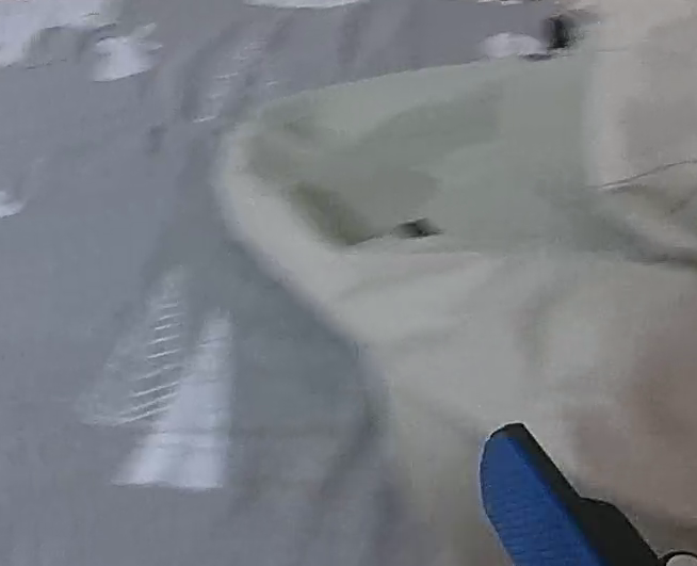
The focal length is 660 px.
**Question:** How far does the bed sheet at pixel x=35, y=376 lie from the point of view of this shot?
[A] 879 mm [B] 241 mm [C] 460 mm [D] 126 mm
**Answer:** [B]

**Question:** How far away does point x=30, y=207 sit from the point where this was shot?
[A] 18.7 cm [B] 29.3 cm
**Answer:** [B]

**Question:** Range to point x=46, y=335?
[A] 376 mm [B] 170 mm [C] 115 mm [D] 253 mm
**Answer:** [D]

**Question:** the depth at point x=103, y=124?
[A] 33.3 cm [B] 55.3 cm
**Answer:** [A]

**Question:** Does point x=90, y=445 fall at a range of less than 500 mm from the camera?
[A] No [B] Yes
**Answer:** [B]

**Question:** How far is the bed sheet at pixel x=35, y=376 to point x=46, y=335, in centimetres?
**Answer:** 2.0 cm

